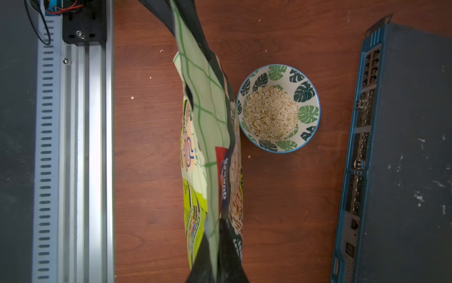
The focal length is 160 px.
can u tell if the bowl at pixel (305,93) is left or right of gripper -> Right for the bowl at pixel (305,93).
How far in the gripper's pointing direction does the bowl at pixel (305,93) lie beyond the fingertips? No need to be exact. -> About 19cm, forward only.
